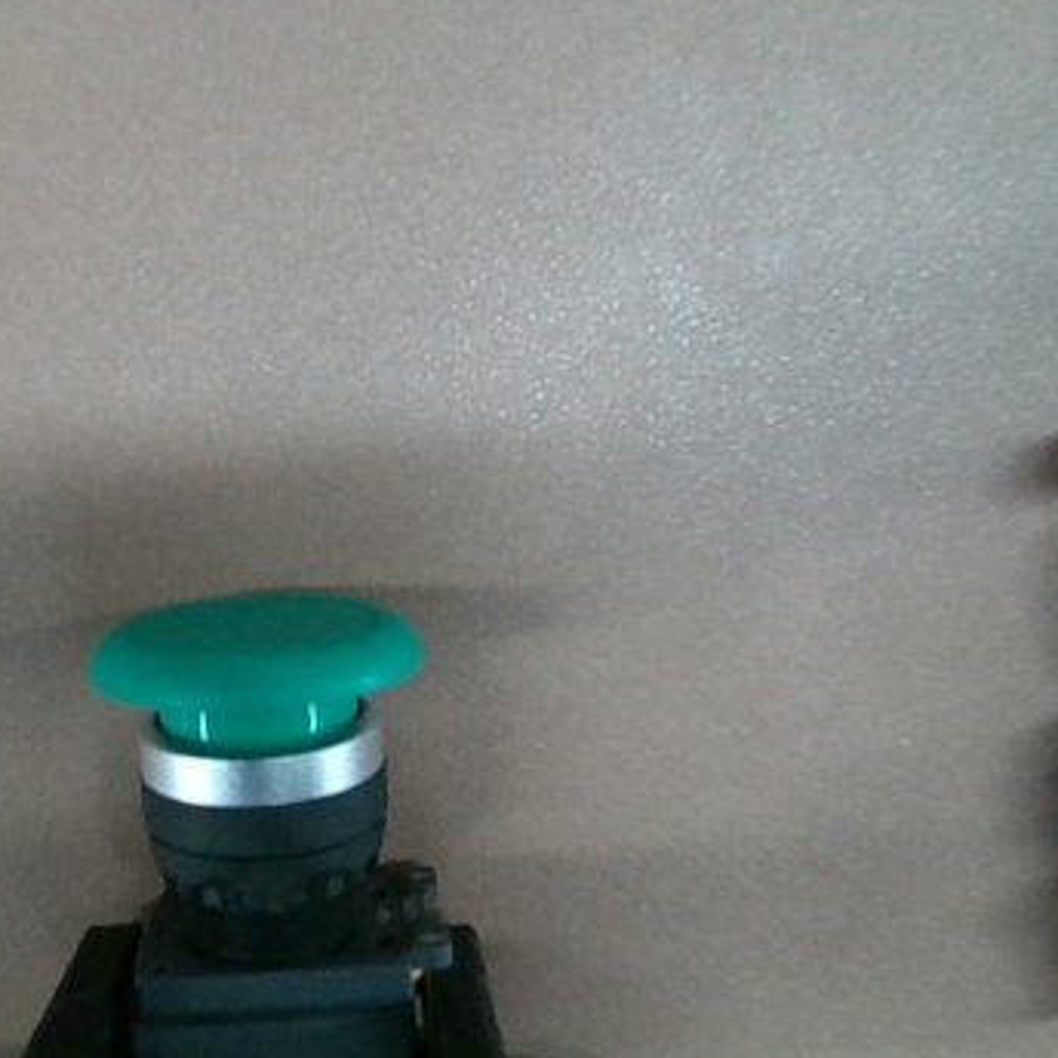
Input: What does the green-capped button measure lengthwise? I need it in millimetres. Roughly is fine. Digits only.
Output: 35
